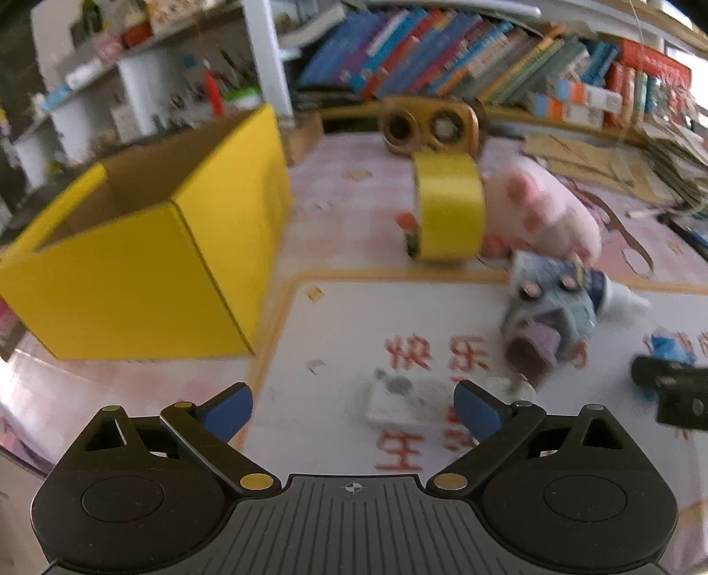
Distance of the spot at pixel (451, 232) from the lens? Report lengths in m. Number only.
0.208
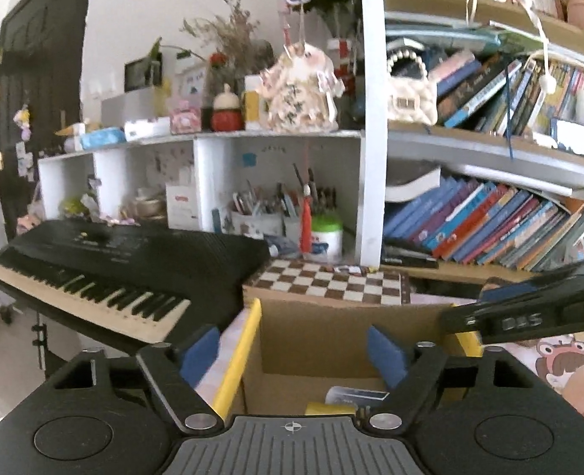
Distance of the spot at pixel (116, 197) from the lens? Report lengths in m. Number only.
0.916
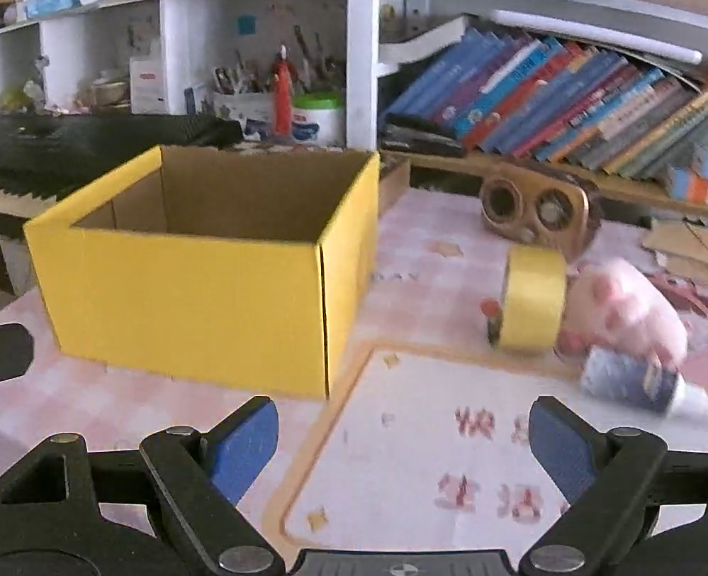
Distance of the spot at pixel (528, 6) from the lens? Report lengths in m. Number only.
0.737
